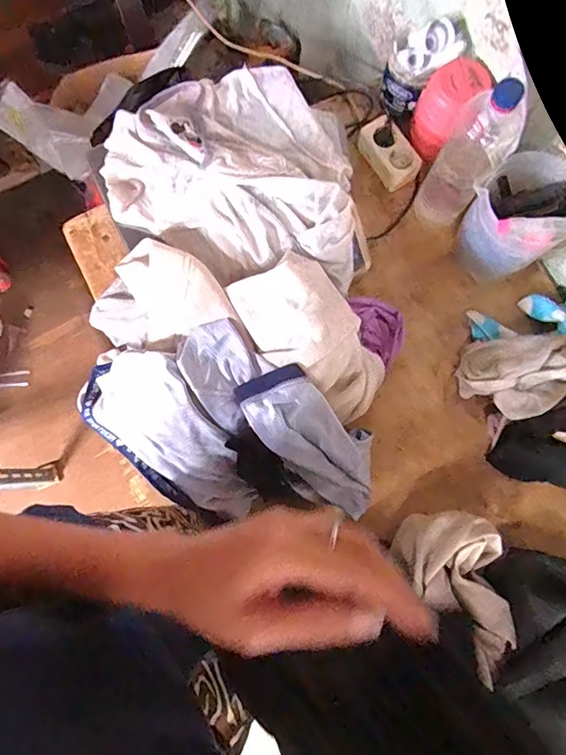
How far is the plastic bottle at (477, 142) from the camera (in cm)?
61.5
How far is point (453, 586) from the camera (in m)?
0.549
